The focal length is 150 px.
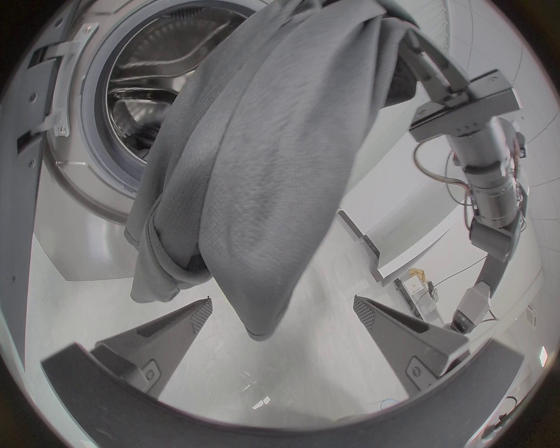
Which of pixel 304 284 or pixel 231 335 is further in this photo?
pixel 304 284

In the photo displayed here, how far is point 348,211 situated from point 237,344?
245.4 centimetres

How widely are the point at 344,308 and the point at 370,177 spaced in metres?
2.060

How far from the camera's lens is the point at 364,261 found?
1.712 meters

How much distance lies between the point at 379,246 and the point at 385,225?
14.69 inches

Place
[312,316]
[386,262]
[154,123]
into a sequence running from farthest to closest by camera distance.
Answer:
1. [386,262]
2. [312,316]
3. [154,123]

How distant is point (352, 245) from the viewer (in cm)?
182.4

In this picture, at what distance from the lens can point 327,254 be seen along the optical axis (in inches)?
46.91

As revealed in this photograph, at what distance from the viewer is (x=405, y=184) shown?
183.8cm

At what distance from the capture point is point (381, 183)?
6.674 feet

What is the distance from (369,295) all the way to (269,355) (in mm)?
1161

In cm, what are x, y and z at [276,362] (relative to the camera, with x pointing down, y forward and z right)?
(47.0, 39.9, -1.1)

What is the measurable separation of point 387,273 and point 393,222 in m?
1.052

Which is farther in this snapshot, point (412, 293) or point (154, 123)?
point (412, 293)

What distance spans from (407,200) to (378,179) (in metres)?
0.583

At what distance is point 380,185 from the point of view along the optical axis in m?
2.052

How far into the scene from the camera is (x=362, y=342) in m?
0.683

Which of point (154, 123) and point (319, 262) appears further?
point (319, 262)

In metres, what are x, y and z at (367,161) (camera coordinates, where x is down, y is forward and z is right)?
(-0.864, 1.831, 1.219)

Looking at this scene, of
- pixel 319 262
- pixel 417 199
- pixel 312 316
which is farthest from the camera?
pixel 417 199

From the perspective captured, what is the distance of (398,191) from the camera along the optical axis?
6.276 ft

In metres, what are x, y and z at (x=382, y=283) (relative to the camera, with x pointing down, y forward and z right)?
(0.734, 1.580, 1.276)

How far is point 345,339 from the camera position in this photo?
648 mm
